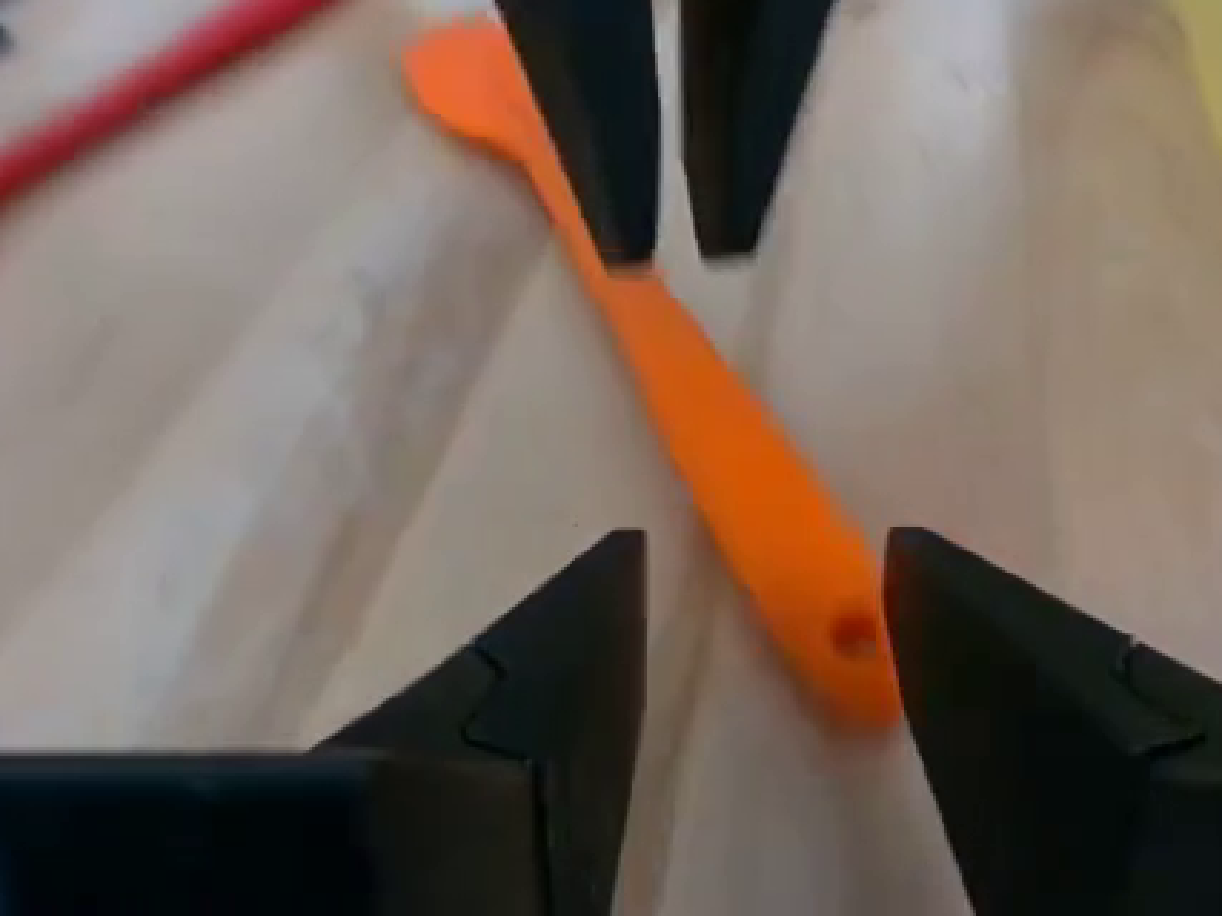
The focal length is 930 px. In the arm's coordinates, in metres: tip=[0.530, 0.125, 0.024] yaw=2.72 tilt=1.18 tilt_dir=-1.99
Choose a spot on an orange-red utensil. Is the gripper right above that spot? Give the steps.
Orange-red utensil: at (794, 548)
Going straight down, the gripper lands at: (756, 649)
Offset right in the image ≈ 0.005 m
Offset up in the image ≈ 0.012 m
Image right, in the arm's axes = (cos(yaw), sin(yaw)) = (cos(2.72), sin(2.72)) = (-0.912, 0.409)
Image up, in the arm's axes = (-sin(yaw), cos(yaw)) = (-0.409, -0.912)
Move = offset right · image right + offset up · image up = 0.005 · (-0.912, 0.409) + 0.012 · (-0.409, -0.912) = (-0.009, -0.009) m
Goal = tip + move = (0.530, 0.125) + (-0.009, -0.009) = (0.521, 0.116) m
Length of the move = √((-0.009)² + (-0.009)²) = 0.013 m
Lined up (within 0.02 m)? 0.013 < 0.02, so yes
